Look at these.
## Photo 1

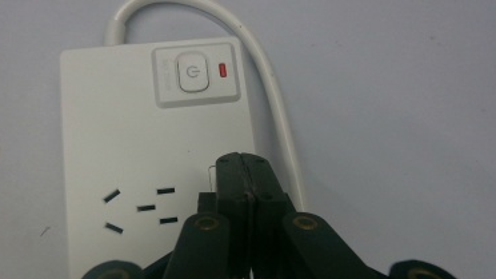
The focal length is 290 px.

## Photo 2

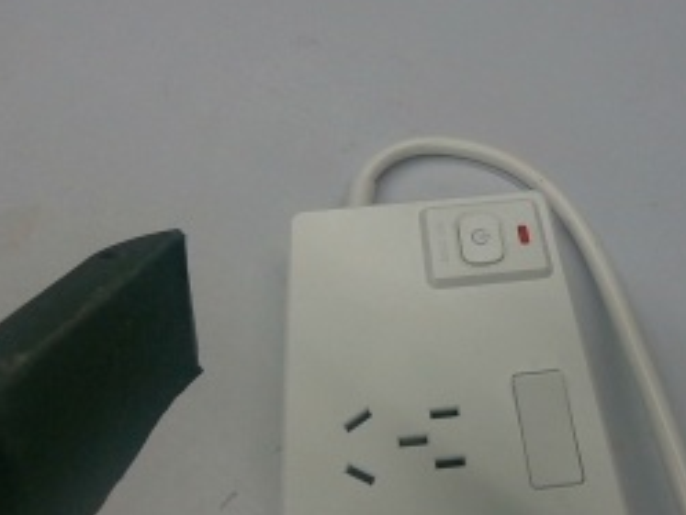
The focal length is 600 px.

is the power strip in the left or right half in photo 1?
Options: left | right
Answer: left
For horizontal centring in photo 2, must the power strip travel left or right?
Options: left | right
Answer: left
